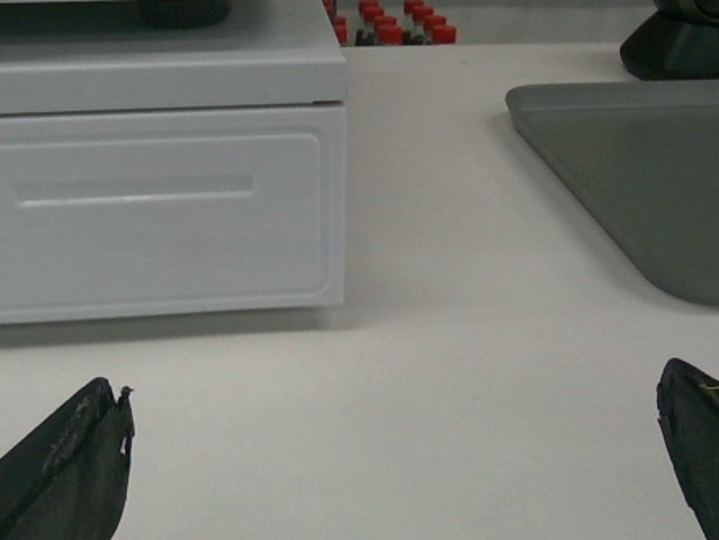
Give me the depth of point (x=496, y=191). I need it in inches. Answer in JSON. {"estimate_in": 15.4}
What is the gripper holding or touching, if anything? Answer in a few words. Nothing; it's empty
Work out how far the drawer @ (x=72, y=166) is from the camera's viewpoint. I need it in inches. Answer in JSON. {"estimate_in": 8.2}
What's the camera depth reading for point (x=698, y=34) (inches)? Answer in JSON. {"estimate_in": 21.5}
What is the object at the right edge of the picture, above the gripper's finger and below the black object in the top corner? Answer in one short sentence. It is a flat, dark grey tray with rounded corners.
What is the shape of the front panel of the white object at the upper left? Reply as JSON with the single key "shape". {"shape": "rectangular"}
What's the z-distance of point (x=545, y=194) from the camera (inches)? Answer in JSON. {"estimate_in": 15.2}
